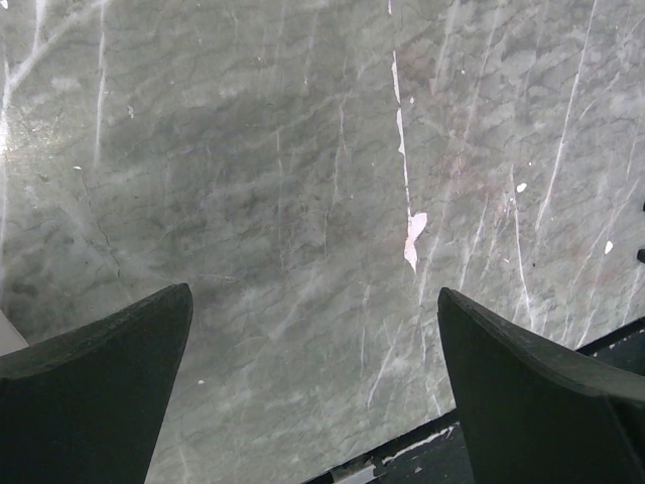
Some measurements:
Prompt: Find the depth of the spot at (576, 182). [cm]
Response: About 28.7 cm.

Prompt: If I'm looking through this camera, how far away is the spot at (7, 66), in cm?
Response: About 15.3 cm.

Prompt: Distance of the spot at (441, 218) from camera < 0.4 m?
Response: Yes.

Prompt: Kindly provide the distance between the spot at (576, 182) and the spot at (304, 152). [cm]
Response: About 19.7 cm.

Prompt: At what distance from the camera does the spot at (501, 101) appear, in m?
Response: About 0.248 m.

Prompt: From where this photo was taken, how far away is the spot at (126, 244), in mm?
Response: About 180 mm.

